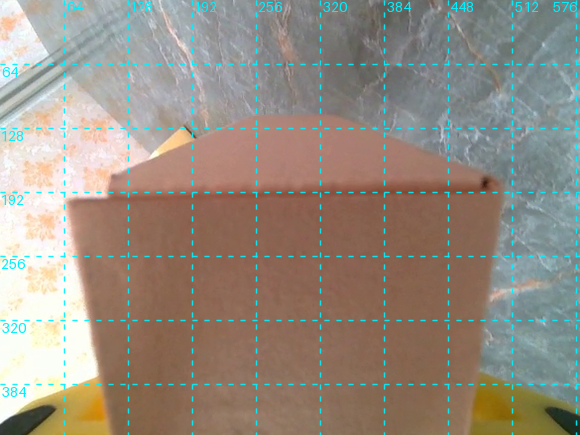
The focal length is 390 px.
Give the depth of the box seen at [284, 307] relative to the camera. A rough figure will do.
5 cm.
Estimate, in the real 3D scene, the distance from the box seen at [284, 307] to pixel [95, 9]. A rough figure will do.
37 cm.
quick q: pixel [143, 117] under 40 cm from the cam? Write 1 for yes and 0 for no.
0
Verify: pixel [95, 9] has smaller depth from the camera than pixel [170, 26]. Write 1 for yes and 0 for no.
0
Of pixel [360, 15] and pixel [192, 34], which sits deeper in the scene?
Pixel [192, 34].
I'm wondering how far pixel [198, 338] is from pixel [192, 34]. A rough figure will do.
23 cm.
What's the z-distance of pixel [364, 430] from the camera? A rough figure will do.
6 cm.
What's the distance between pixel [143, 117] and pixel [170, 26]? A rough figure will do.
28 cm.
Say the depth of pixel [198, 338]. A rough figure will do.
5 cm.
